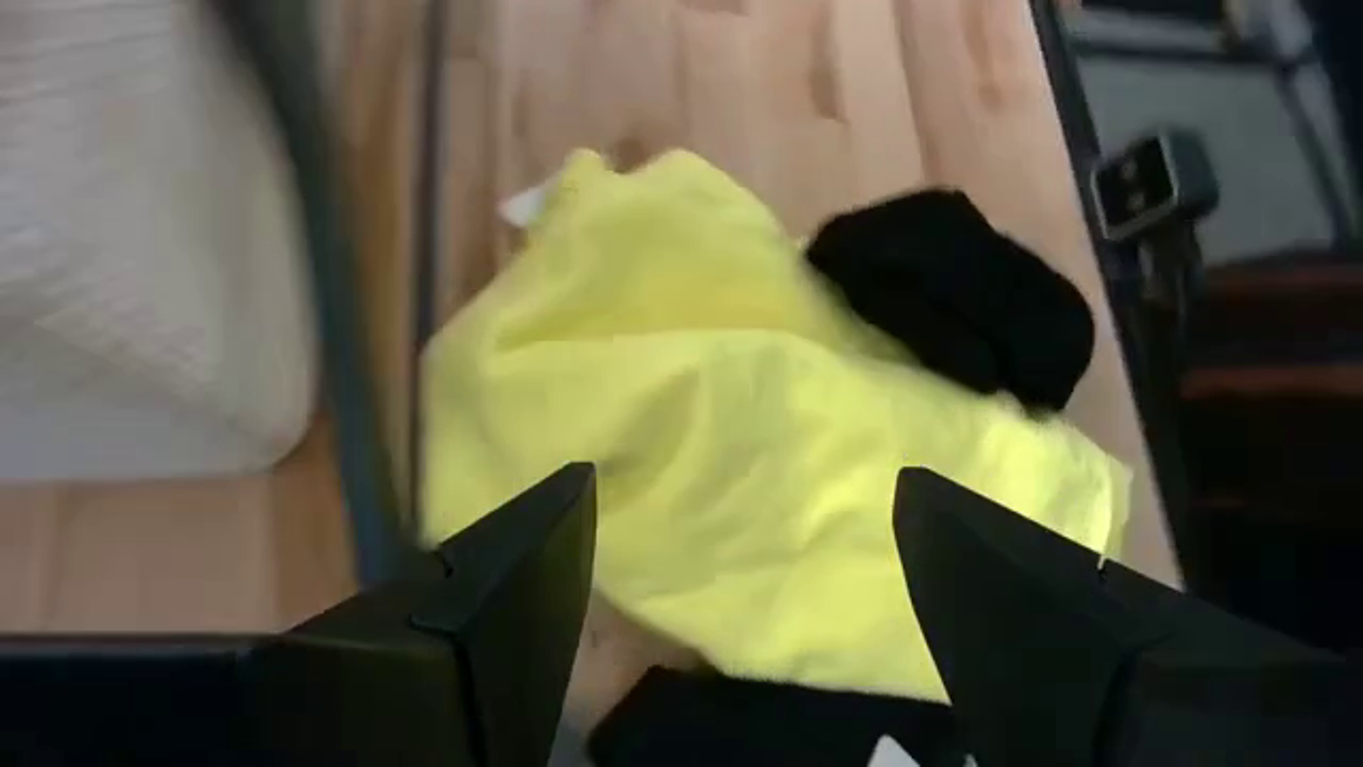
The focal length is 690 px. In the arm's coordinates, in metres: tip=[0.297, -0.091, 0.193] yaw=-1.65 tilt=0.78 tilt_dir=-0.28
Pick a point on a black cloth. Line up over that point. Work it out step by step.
Black cloth: at (961, 288)
Where the gripper would land: (632, 610)
Error right in the picture ≈ 0.123 m
Error up in the picture ≈ 0.122 m
Picture right, in the arm's axes = (cos(yaw), sin(yaw)) = (cos(-1.65), sin(-1.65)) = (-0.079, -0.997)
Picture up, in the arm's axes = (-sin(yaw), cos(yaw)) = (0.997, -0.079)
Move = error right × picture right + error up × picture up = 0.123 × (-0.079, -0.997) + 0.122 × (0.997, -0.079) = (0.112, -0.132) m
Target = tip + move = (0.297, -0.091) + (0.112, -0.132) = (0.409, -0.223) m
Length of the move = √(0.112² + (-0.132)²) = 0.173 m
Already lined up (within 0.02 m)? 0.173 ≥ 0.02, so no
